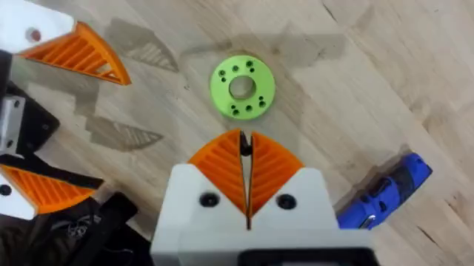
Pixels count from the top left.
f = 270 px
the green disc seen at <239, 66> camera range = 0.36 meters
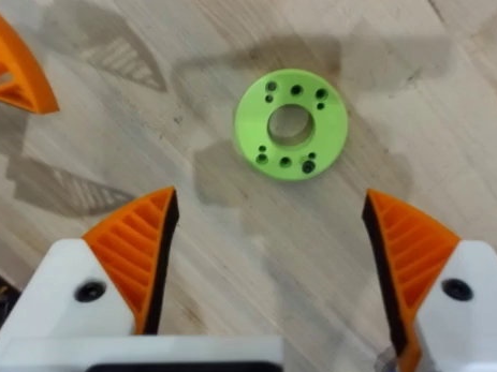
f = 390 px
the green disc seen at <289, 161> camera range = 0.32 meters
